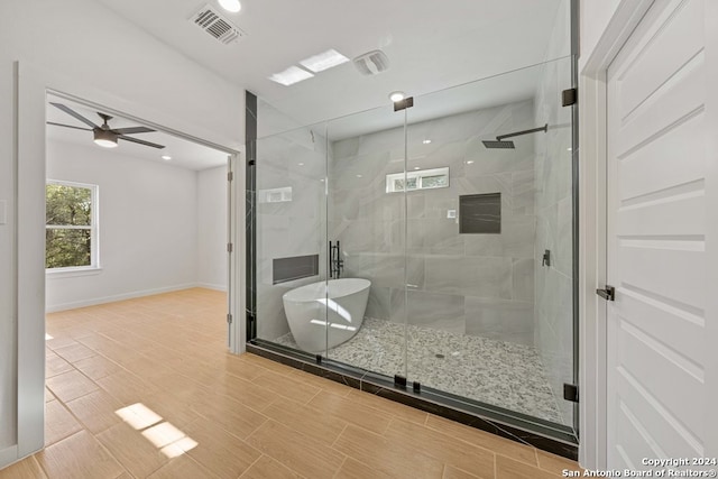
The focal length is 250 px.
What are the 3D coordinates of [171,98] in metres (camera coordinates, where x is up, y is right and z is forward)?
(1.13, -1.50, 2.01)

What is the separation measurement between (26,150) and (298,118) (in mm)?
2356

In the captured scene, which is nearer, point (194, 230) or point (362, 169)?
point (362, 169)

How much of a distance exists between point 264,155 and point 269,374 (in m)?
2.16

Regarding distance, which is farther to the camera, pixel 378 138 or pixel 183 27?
pixel 378 138

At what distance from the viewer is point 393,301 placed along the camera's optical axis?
3.20 m

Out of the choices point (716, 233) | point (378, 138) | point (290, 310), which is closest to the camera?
point (716, 233)

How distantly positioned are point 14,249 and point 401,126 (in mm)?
3056

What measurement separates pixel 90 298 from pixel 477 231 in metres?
6.01

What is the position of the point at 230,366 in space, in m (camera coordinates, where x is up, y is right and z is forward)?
(-1.14, -1.15, 2.26)

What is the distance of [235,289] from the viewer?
2.56 meters

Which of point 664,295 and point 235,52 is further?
point 235,52

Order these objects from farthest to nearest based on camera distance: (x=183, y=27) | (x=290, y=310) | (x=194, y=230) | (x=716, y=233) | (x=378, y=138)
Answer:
(x=194, y=230)
(x=378, y=138)
(x=290, y=310)
(x=183, y=27)
(x=716, y=233)

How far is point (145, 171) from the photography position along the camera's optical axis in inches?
191

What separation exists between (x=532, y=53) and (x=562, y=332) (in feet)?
7.11

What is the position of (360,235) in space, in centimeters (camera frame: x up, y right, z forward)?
(6, 2, 332)

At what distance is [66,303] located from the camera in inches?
155

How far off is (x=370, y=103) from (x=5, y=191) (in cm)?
284

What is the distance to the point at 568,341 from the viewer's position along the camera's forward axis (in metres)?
1.49

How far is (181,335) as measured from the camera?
9.64ft

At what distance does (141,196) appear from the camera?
484 cm

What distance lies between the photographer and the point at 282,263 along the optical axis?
296 centimetres

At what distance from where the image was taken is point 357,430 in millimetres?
1509
